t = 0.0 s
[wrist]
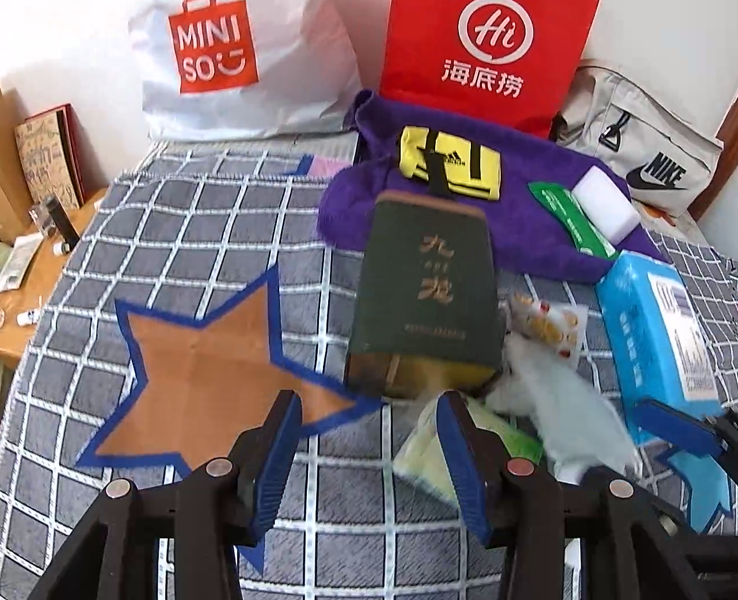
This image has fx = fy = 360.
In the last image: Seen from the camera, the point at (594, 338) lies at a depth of 0.260m.
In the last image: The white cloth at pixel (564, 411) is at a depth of 0.173m.
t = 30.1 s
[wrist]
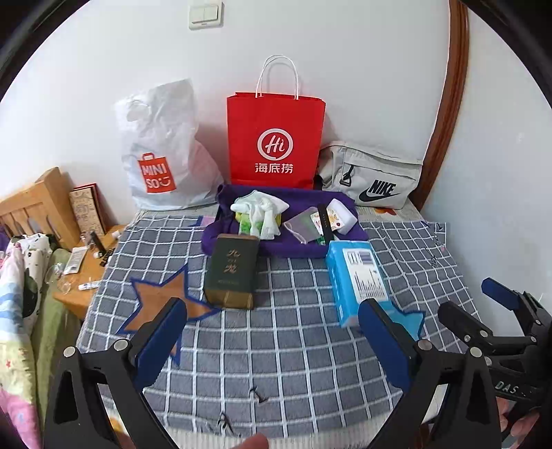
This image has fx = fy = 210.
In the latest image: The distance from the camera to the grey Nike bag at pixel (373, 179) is 0.534m.
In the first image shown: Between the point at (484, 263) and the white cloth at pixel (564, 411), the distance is 0.100m.
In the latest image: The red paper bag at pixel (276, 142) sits 0.473m from the camera.
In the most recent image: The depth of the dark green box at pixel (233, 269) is 0.332m.
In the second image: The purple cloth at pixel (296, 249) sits 0.417m from the camera.
